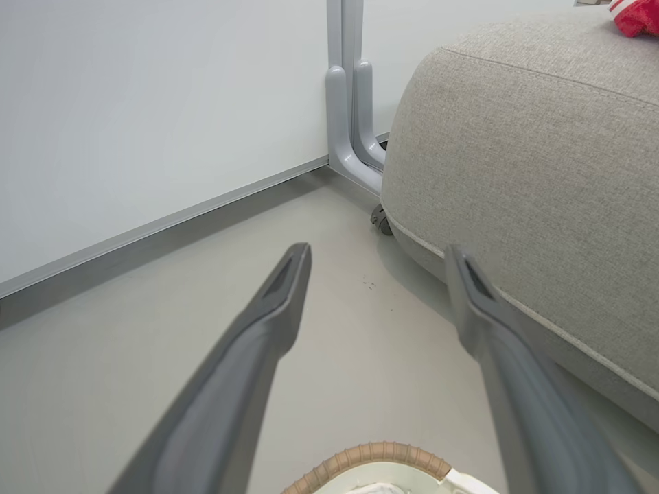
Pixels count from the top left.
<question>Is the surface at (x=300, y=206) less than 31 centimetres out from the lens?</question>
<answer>No.</answer>
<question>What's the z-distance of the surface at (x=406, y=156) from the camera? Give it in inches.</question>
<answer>14.7 inches.</answer>
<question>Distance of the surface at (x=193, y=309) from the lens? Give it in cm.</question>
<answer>48.2 centimetres.</answer>
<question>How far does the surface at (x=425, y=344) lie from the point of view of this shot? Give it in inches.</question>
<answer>17.0 inches.</answer>
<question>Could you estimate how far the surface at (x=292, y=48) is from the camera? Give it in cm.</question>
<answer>48.7 centimetres.</answer>
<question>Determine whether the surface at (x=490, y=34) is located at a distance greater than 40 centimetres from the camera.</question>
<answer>No.</answer>
